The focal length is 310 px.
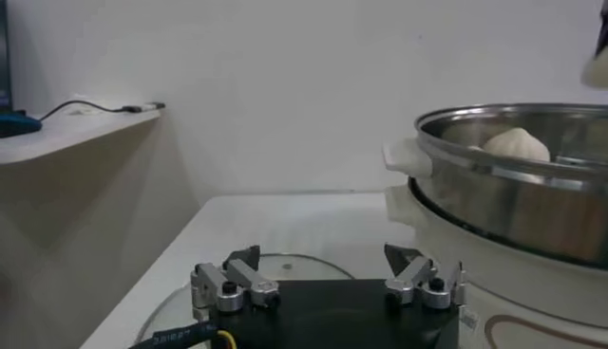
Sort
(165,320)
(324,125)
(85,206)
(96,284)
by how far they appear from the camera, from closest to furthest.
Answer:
(165,320), (324,125), (85,206), (96,284)

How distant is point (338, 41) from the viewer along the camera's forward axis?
610 millimetres

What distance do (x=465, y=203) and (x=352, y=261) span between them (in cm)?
24.6

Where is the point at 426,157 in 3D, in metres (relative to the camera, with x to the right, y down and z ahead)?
(0.119, -0.020, 0.311)

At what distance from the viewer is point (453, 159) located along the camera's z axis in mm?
273

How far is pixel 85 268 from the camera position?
874 mm

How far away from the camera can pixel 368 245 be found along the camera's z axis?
0.520 meters

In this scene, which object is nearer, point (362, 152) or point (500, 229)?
point (500, 229)

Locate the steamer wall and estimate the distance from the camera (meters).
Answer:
[513, 205], 0.238 meters

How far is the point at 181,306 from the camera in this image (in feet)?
1.361

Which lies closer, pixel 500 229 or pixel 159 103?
pixel 500 229

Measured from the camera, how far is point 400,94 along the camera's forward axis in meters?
0.633

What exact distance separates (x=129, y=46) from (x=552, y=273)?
791 millimetres

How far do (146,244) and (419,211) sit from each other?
0.749 metres

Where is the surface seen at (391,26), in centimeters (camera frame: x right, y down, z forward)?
(16.1, -28.7, 58.8)

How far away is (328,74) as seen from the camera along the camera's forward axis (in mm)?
635

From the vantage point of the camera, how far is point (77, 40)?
668 millimetres

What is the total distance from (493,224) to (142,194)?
0.769m
